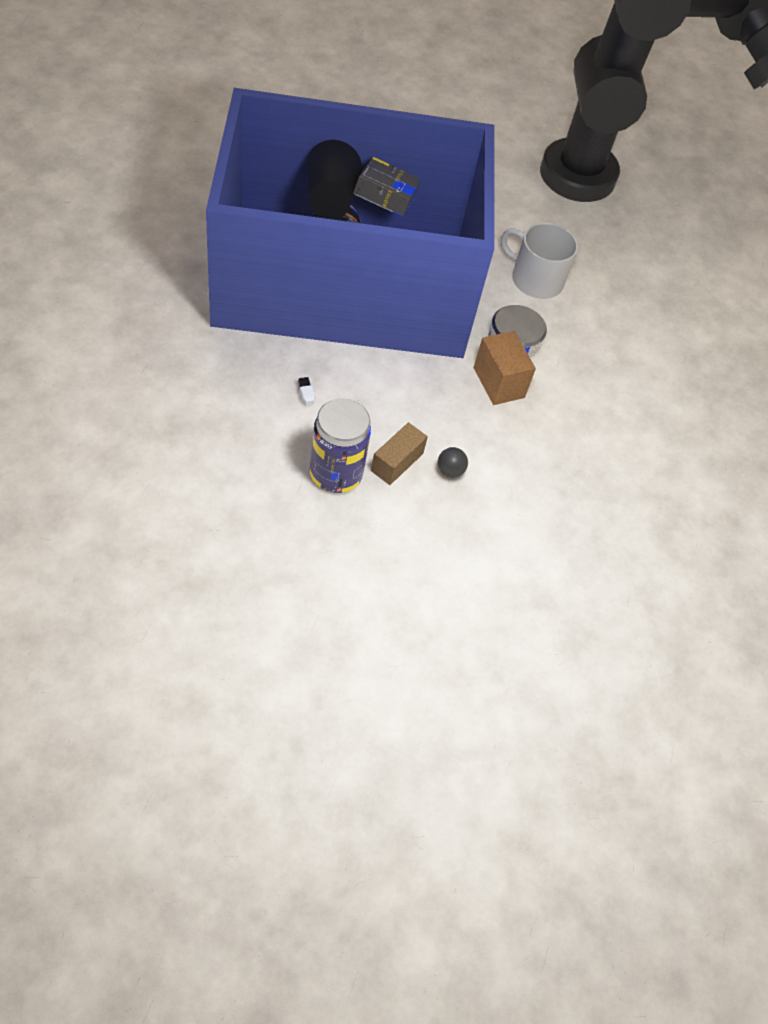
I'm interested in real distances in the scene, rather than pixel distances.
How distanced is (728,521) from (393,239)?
60.6 centimetres

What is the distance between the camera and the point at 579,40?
1.995 meters

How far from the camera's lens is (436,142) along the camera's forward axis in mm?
1479

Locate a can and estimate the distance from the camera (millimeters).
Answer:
(521, 325), 1510 millimeters

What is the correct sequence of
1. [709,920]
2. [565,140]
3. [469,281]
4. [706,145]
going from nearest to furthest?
1. [709,920]
2. [469,281]
3. [565,140]
4. [706,145]

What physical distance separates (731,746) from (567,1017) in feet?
1.250

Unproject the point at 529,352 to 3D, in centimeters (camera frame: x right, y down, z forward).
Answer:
(21.9, -24.0, 150.8)

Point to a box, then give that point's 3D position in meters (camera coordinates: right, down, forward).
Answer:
(398, 453), at (0.019, -0.079, 1.345)

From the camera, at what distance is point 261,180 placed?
5.104ft

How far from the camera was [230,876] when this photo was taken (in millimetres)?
1073

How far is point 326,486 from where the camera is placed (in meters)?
1.336

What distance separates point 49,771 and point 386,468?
1.840 ft

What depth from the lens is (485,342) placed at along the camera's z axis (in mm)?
1438

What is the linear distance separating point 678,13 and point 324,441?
0.831 meters

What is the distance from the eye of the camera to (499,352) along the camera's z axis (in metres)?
1.431

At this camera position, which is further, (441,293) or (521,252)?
(521,252)

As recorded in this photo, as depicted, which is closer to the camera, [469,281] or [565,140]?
[469,281]

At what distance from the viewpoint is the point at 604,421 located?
1.475 meters

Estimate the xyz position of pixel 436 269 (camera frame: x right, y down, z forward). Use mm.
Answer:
(71, -329, 1360)
